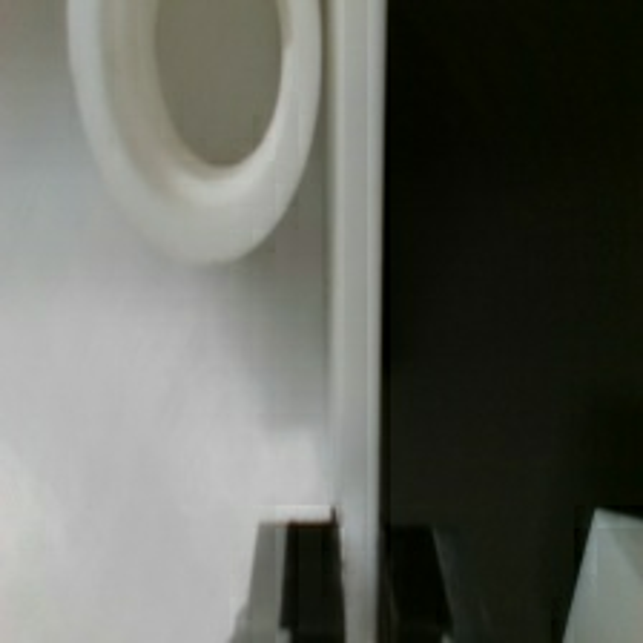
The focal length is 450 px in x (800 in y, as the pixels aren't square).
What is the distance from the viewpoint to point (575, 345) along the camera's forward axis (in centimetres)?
10.8

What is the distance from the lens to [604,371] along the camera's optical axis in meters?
0.110

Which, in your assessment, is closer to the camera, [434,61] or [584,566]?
[434,61]

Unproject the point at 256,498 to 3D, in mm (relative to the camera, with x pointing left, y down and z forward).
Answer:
(18, 27, 118)

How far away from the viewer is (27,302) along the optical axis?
0.109 meters

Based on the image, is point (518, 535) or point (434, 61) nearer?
point (434, 61)

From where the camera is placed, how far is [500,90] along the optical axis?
0.095 metres

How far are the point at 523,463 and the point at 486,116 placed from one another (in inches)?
1.95

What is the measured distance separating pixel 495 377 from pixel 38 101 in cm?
11.1

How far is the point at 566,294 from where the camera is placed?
4.14 inches

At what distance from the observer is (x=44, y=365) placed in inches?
4.40

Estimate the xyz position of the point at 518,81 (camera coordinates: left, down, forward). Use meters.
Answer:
(-0.040, -0.028, 0.095)

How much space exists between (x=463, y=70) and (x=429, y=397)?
0.137 feet

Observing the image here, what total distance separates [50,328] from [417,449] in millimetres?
90

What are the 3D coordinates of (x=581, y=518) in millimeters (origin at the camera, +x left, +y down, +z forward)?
(-65, 29, 117)

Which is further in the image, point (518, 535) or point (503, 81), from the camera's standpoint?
point (518, 535)

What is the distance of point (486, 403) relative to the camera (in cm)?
10.9

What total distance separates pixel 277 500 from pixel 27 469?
0.063 metres

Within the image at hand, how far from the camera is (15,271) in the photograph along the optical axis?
108mm

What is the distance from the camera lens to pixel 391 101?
9.4cm

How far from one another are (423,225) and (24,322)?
3.77 inches
